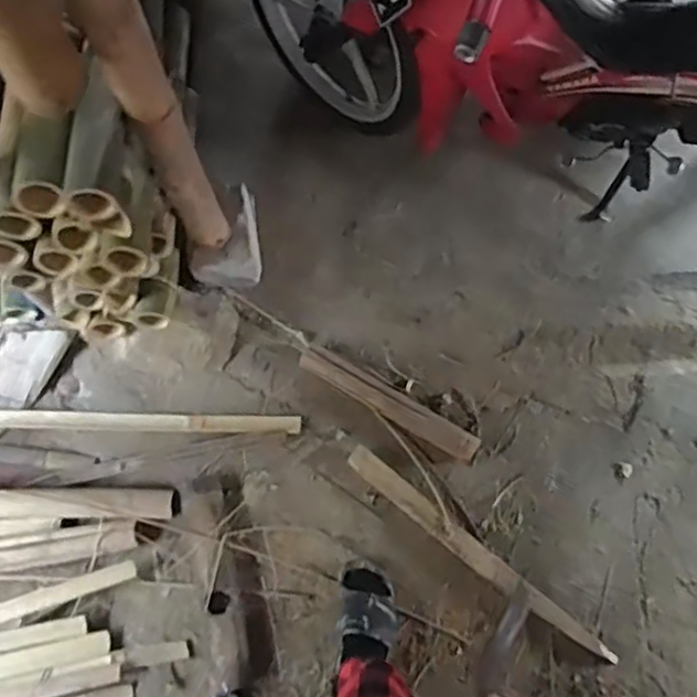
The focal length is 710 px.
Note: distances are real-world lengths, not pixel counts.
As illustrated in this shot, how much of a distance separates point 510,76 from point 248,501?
102.1 centimetres

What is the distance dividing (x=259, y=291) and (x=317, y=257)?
6.06 inches

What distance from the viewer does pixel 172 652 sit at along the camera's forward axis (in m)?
1.456

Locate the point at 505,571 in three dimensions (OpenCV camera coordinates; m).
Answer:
(0.329, 0.468, 1.464)

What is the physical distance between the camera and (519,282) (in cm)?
166.5

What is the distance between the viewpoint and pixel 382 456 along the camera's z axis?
1530mm

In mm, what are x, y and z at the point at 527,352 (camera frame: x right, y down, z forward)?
(414, 9, 1620)

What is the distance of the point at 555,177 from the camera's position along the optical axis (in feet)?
5.651

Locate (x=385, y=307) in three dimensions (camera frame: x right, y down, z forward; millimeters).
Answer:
(86, -95, 1635)

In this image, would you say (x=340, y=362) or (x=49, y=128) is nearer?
(x=49, y=128)

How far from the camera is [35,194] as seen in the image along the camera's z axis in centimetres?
110.5

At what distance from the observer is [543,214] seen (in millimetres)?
1702

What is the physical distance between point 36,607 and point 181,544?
32.9 centimetres

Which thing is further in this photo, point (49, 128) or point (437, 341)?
point (437, 341)

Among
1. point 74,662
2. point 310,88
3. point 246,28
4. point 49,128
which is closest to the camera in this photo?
point 49,128

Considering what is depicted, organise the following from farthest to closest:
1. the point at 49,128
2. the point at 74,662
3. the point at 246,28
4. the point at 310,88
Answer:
the point at 246,28
the point at 310,88
the point at 74,662
the point at 49,128

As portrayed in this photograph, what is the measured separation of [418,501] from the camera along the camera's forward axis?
4.943ft

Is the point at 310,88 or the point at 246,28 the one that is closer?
the point at 310,88

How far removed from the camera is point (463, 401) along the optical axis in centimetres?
158.1

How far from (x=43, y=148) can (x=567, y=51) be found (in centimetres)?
92.2

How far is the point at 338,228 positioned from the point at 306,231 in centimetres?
7.5

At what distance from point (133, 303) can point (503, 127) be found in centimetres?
83.6

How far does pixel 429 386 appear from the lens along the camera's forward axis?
5.159ft
